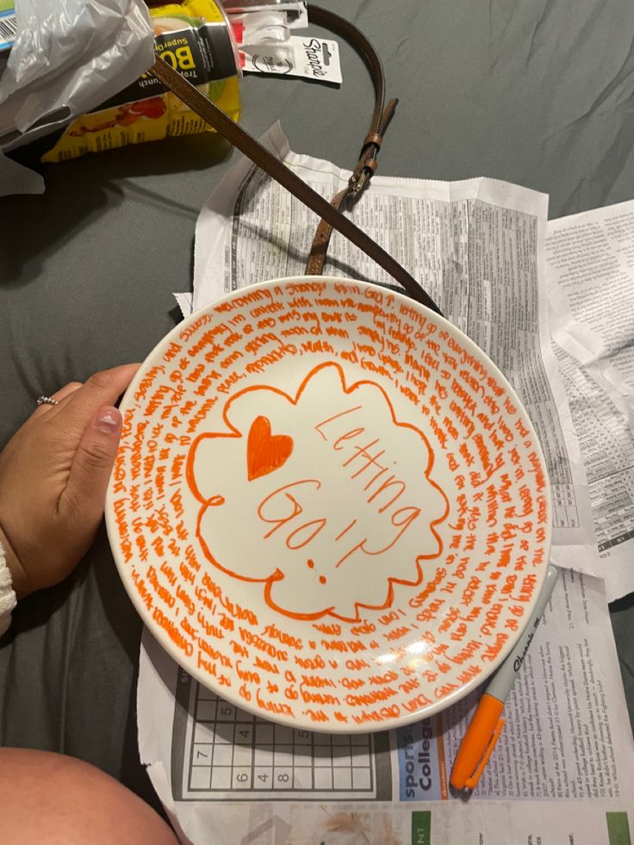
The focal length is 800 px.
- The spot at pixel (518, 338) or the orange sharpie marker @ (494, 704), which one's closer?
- the orange sharpie marker @ (494, 704)
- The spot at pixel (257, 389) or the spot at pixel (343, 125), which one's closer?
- the spot at pixel (257, 389)
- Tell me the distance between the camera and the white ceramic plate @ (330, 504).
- 44.8 centimetres
